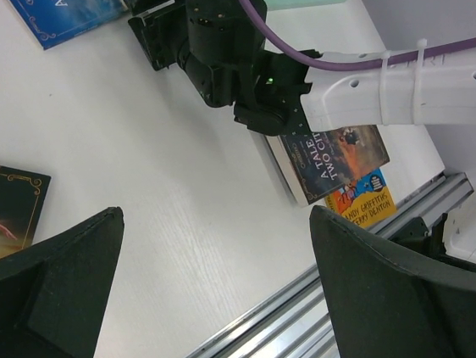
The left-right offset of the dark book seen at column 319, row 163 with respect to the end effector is 6.2in to the right.
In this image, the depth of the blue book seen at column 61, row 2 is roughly 16.4in.
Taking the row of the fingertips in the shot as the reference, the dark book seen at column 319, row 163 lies above it.
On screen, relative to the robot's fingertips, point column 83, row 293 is lower.
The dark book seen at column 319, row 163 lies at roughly 19.7in from the camera.
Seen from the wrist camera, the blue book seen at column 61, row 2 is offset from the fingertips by 7.8in to the left.
